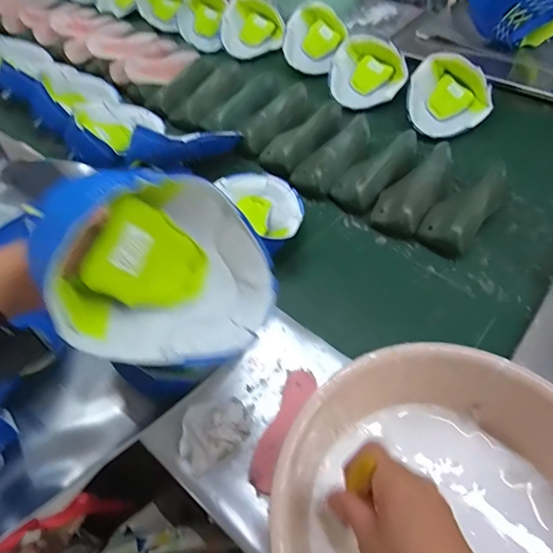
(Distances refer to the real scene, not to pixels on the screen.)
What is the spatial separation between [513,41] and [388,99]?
33.3cm

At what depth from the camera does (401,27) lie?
1.20 meters

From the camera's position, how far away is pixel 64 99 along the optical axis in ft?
3.04

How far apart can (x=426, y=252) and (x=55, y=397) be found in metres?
0.60

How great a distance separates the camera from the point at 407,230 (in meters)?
0.73

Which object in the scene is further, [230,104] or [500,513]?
[230,104]

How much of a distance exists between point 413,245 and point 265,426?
0.41 m

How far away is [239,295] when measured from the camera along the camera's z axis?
1.347 feet

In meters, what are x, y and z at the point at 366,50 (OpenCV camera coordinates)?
(0.214, -0.541, 1.015)

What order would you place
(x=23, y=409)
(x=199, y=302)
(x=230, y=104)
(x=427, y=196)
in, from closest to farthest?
(x=199, y=302), (x=23, y=409), (x=427, y=196), (x=230, y=104)

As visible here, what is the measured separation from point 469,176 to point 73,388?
0.81 m

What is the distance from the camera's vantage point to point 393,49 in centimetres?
100.1

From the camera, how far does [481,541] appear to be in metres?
0.41

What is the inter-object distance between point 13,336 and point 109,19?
1.19 meters

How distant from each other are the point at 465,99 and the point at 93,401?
939mm

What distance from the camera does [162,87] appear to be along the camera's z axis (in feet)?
3.34

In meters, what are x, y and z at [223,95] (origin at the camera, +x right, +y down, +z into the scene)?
(-0.121, -0.412, 0.966)

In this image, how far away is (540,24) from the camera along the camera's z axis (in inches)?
38.38

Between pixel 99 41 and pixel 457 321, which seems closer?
pixel 457 321

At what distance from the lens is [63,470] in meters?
0.50

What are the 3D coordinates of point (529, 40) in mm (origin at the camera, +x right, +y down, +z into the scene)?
(611, -571, 1024)

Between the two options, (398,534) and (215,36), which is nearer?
(398,534)

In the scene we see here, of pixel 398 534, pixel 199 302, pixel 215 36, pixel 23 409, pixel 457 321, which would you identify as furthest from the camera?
pixel 215 36
